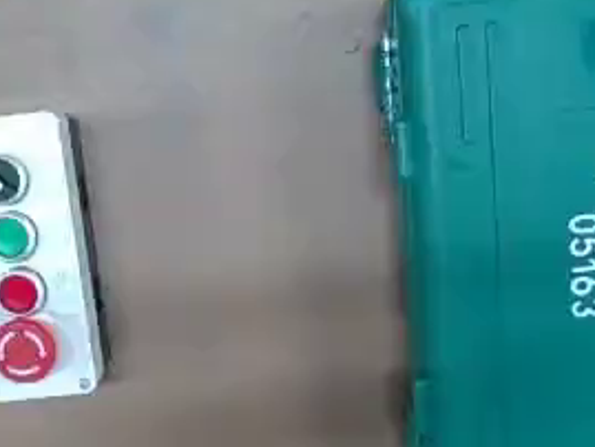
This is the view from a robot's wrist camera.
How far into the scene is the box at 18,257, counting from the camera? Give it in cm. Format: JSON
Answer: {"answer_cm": 49}
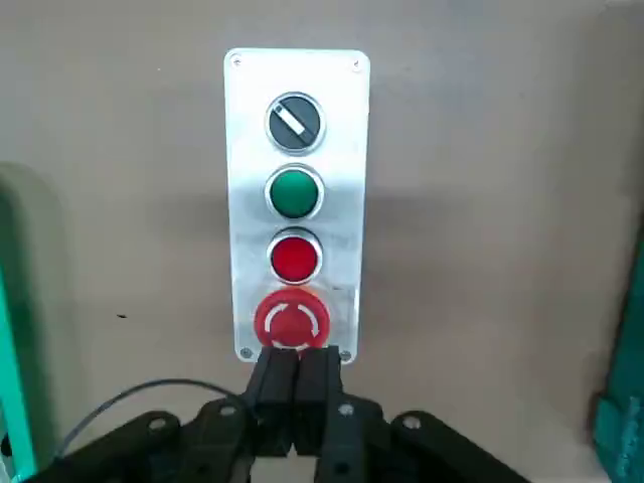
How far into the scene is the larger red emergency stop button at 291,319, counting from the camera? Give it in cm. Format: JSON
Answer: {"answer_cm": 20}
